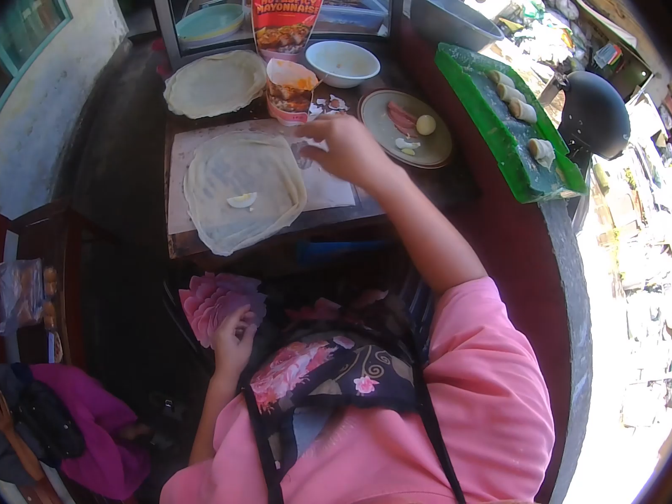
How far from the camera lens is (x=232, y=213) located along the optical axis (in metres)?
0.357

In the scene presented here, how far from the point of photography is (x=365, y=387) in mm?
231

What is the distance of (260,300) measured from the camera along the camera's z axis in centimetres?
57.9

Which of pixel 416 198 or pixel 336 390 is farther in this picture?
pixel 416 198

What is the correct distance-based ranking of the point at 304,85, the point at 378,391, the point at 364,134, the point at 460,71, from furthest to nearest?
the point at 304,85 > the point at 460,71 > the point at 364,134 > the point at 378,391

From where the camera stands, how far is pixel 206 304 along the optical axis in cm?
46.5

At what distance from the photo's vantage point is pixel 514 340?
207 mm

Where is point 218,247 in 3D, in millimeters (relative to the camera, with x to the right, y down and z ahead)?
(-166, -8, 339)

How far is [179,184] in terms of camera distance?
1.142 ft

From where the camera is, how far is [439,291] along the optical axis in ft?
1.143

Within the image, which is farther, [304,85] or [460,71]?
[304,85]

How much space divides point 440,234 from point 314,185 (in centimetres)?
20.6

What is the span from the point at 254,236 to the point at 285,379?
202 mm

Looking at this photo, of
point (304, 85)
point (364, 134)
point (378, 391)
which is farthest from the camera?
point (304, 85)

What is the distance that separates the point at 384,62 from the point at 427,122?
0.245m

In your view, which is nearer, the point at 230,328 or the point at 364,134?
the point at 364,134

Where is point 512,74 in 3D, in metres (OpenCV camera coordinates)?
(0.434, -0.427, 0.399)

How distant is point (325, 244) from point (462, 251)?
1.229ft

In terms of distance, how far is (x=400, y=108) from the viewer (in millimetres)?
472

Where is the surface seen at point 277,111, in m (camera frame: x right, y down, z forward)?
(-0.097, -0.245, 0.393)

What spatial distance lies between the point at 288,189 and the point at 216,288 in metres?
0.276

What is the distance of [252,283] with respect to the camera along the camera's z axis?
600 mm

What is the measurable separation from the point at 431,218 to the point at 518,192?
16.4 cm
